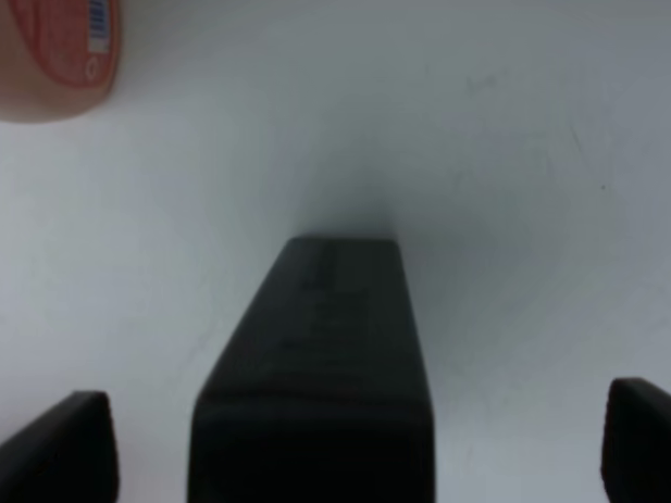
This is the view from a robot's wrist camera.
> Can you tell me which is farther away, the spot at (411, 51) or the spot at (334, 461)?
The spot at (411, 51).
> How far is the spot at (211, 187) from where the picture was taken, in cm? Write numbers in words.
Nineteen centimetres.
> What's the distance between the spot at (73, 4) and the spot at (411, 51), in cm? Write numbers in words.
Nine centimetres.
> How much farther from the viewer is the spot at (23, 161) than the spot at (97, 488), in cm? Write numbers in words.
Eight centimetres.
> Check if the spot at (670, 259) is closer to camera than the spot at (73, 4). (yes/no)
No.
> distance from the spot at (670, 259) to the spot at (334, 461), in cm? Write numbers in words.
Fifteen centimetres.
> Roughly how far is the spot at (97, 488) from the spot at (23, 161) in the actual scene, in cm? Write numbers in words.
Twelve centimetres.
